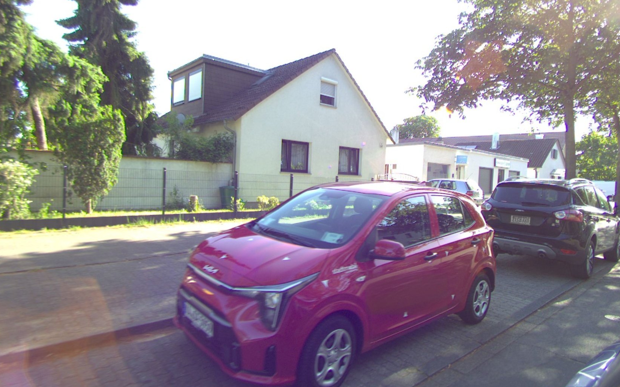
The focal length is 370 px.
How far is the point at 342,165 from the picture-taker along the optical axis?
58.0ft

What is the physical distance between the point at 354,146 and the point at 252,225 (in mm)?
14274

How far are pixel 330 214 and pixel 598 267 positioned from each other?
6135mm

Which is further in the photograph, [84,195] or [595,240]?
[84,195]

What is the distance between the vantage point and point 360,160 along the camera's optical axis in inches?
702

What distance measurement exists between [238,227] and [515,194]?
18.1 feet

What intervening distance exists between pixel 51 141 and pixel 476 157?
25113mm

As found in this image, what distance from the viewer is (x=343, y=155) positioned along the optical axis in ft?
57.8

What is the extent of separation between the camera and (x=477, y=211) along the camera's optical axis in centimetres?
434

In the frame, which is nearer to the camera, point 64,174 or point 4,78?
point 64,174

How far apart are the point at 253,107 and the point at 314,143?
10.7 feet

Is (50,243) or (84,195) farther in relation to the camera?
(84,195)

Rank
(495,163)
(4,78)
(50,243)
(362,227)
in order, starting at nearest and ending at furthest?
1. (362,227)
2. (50,243)
3. (4,78)
4. (495,163)

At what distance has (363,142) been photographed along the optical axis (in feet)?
58.2

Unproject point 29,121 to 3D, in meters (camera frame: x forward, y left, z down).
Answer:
(9.69, 7.60, -1.88)

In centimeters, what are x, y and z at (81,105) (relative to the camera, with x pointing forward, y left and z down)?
(966, 614, -228)

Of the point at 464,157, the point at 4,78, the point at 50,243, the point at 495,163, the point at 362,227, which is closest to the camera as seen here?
the point at 362,227

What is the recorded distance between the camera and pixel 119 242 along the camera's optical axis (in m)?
6.45

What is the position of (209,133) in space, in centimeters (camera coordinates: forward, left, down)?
(1475, 404, -234)

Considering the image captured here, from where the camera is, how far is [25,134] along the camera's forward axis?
9.75m

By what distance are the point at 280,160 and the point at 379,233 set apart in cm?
966

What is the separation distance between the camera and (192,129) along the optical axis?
1491 cm

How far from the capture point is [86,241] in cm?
627
